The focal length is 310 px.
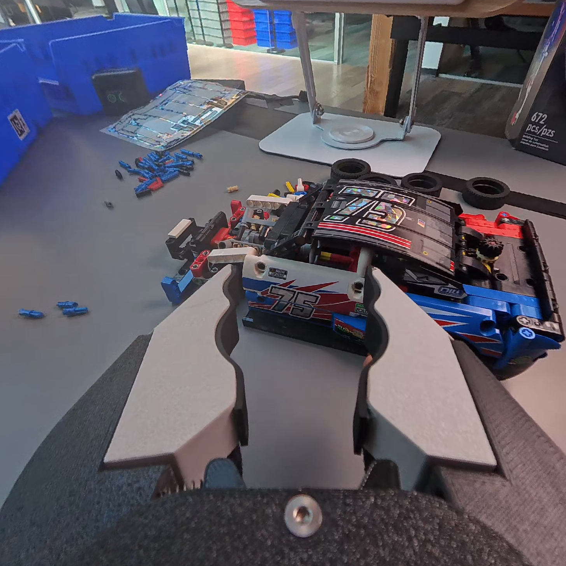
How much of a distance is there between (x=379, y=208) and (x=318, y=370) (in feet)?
0.36

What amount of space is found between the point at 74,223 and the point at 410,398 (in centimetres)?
37.6

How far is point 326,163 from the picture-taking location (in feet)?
1.31

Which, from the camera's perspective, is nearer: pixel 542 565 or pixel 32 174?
pixel 542 565

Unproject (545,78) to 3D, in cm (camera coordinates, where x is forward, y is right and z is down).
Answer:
(34.6, 30.2, -23.3)

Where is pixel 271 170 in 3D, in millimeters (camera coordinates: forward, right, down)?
(400, -10, -140)

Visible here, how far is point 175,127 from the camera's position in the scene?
49.4cm

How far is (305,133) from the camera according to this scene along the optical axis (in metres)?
0.47

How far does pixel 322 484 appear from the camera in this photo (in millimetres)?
153

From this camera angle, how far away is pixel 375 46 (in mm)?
2169

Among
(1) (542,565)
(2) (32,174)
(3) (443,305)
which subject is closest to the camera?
(1) (542,565)

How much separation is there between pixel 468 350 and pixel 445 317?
0.09 m

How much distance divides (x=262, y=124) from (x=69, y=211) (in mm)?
307

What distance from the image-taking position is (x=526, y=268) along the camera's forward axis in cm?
18.2

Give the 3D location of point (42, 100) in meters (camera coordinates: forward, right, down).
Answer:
(0.562, -0.389, -0.297)

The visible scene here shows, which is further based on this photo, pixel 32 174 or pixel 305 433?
pixel 32 174

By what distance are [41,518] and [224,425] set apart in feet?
0.11

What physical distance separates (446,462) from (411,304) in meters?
0.06

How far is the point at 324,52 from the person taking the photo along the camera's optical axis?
13.483ft

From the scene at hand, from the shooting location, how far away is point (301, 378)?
0.642ft

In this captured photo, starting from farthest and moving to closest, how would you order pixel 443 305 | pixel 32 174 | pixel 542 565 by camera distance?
pixel 32 174
pixel 443 305
pixel 542 565

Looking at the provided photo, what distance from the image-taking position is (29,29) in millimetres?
640
